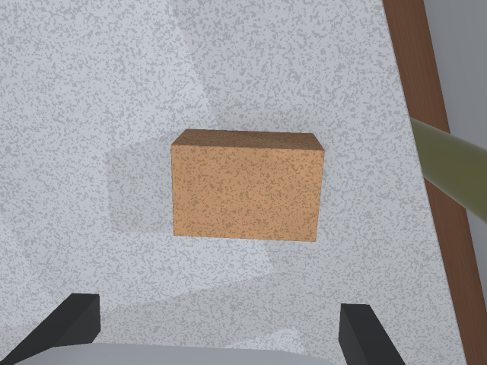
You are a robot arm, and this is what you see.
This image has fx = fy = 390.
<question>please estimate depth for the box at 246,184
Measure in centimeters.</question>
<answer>37.4 centimeters</answer>
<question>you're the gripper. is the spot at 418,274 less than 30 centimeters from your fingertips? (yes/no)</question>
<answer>no</answer>
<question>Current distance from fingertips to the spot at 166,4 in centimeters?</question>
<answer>36.6 centimeters</answer>
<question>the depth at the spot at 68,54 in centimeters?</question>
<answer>42.3 centimeters</answer>
